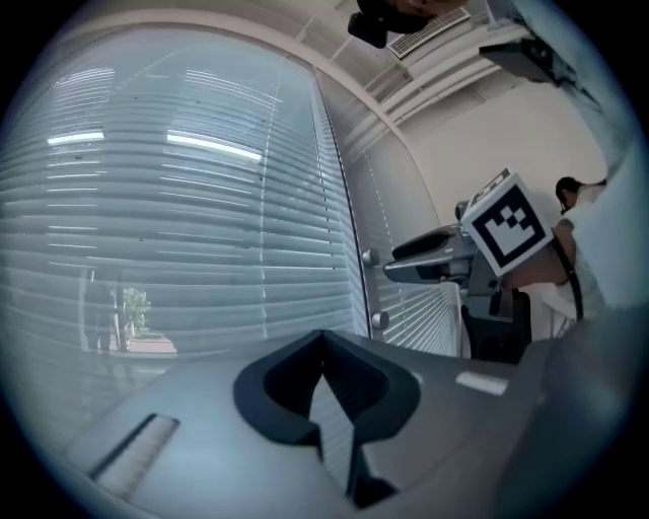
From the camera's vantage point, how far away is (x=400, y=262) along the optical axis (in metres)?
0.182

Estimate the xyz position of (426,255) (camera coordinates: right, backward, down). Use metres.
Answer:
(0.118, -0.154, -0.003)

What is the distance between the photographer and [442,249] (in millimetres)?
144

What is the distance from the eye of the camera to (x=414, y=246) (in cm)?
20.3

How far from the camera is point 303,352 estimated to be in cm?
8.1

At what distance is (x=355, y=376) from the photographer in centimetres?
6.8

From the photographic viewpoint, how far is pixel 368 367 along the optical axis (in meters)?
0.061

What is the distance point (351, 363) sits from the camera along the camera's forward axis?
0.072 metres

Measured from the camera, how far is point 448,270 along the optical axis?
0.132 meters

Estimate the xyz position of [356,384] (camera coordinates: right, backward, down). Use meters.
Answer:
(0.018, -0.068, 0.068)

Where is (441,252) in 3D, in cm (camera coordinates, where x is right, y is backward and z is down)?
(12.9, -14.1, -0.6)

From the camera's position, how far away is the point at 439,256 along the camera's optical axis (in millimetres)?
138
